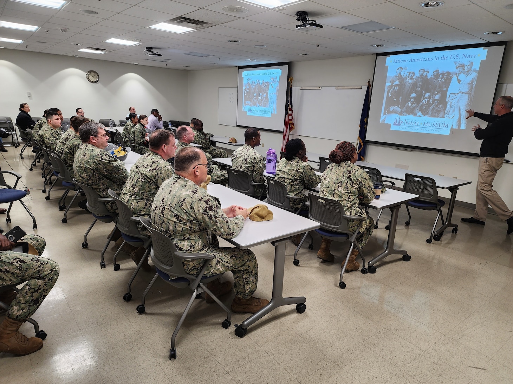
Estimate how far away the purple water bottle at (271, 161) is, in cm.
457.8
